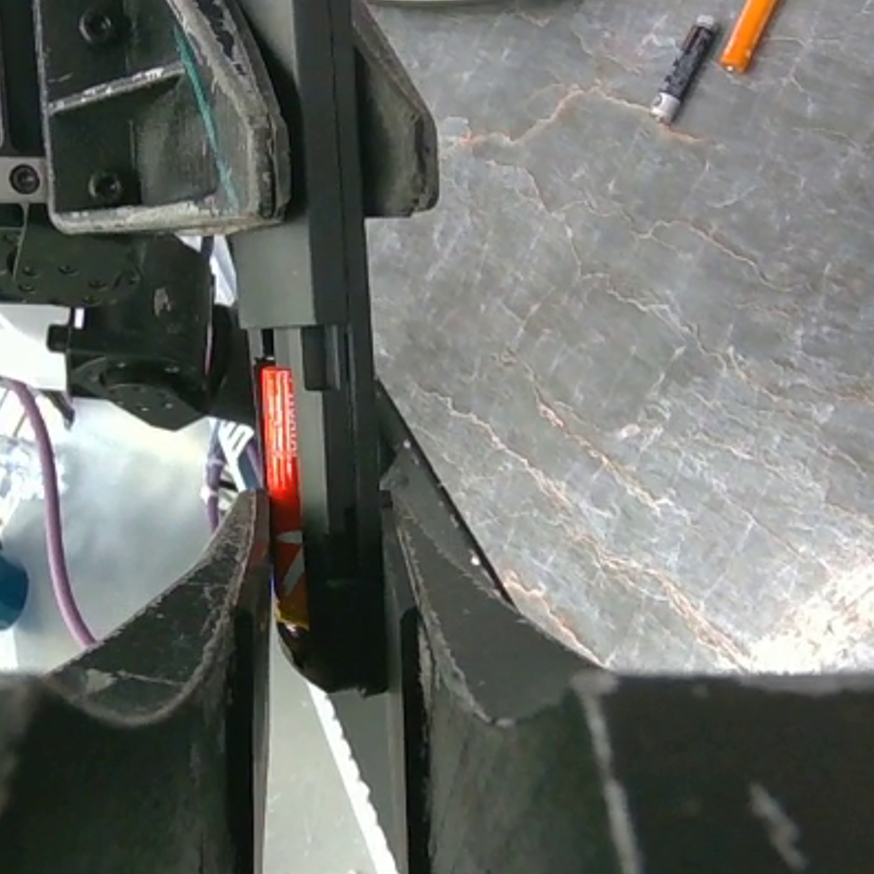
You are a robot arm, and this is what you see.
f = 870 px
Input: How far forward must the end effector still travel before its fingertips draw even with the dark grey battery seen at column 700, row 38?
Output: about 9.7 inches
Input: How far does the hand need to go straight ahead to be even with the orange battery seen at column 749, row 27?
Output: about 9.2 inches
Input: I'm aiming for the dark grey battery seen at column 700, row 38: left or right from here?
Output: right
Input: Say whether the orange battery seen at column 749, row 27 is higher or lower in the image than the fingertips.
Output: higher
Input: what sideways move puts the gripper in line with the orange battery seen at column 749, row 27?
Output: right by 6.3 inches
